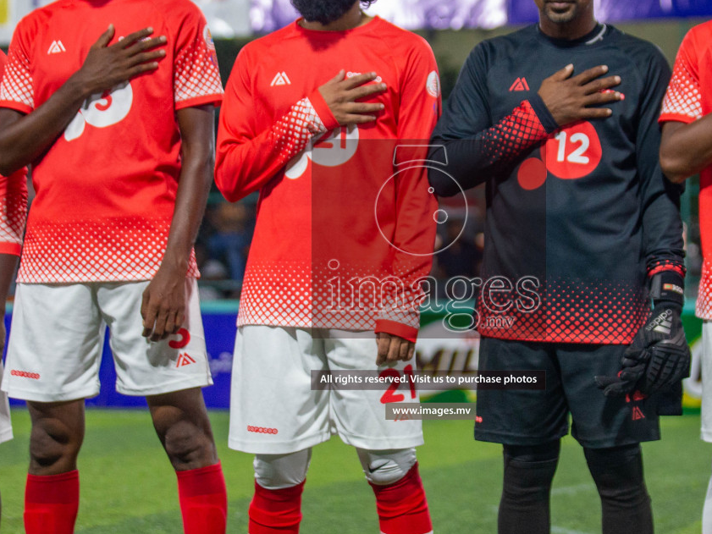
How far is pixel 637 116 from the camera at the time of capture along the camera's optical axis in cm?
697

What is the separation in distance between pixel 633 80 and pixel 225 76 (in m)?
35.2

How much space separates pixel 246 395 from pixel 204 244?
1846cm

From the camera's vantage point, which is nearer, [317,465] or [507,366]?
[507,366]

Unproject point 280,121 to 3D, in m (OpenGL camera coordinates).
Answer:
(-0.22, 0.42, -6.99)

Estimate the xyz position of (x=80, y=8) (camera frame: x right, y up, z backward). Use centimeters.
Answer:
(-85, 79, -739)

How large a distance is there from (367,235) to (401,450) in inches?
25.0

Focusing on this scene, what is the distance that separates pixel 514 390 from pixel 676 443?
10.9 metres

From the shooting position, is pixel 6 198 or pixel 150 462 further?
pixel 150 462

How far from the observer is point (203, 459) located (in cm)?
729

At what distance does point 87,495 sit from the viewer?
13796mm

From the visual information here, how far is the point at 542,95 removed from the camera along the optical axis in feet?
22.4

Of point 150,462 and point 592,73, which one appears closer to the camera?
point 592,73

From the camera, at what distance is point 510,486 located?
7.04 metres

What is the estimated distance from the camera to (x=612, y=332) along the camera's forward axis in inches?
269

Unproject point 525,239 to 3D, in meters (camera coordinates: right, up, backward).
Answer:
(0.49, 0.08, -6.93)

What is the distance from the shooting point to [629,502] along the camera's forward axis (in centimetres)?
688

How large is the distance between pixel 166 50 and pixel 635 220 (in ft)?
4.93

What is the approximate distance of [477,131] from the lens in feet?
23.3

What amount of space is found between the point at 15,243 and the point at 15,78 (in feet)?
1.83

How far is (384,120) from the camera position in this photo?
703cm
